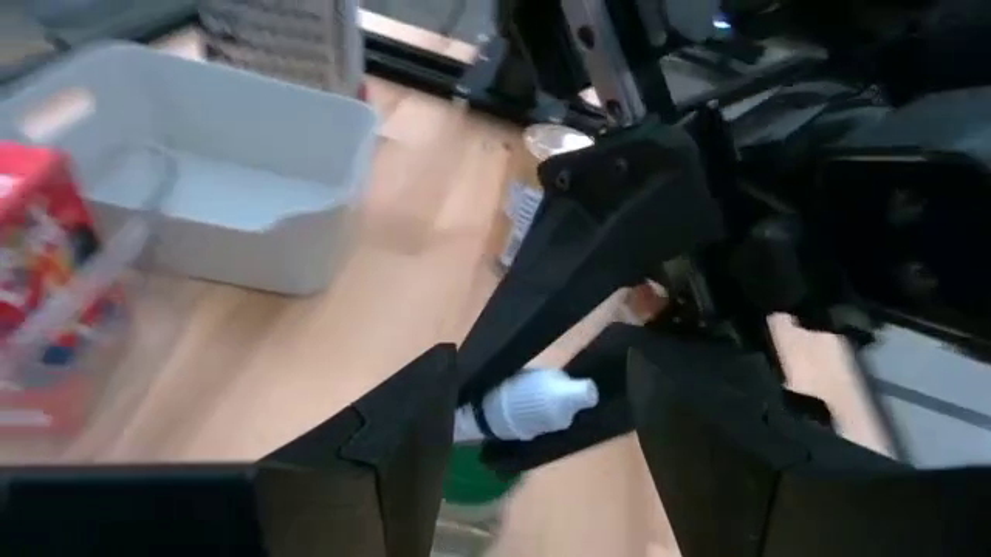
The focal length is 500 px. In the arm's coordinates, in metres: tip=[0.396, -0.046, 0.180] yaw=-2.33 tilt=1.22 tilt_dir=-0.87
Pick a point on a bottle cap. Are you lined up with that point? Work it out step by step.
Bottle cap: at (541, 401)
Going straight down, the gripper lands at: (527, 406)
Offset right in the picture ≈ 0.004 m
Offset up in the picture ≈ 0.001 m
Picture right, in the arm's axes = (cos(yaw), sin(yaw)) = (cos(-2.33), sin(-2.33)) = (-0.688, -0.725)
Picture up, in the arm's axes = (-sin(yaw), cos(yaw)) = (0.725, -0.688)
Move = offset right × picture right + offset up × picture up = 0.004 × (-0.688, -0.725) + 0.001 × (0.725, -0.688) = (-0.002, -0.004) m
Goal = tip + move = (0.396, -0.046) + (-0.002, -0.004) = (0.394, -0.050) m
Length of the move = √((-0.002)² + (-0.004)²) = 0.004 m
Lined up (within 0.02 m)? 0.004 < 0.02, so yes
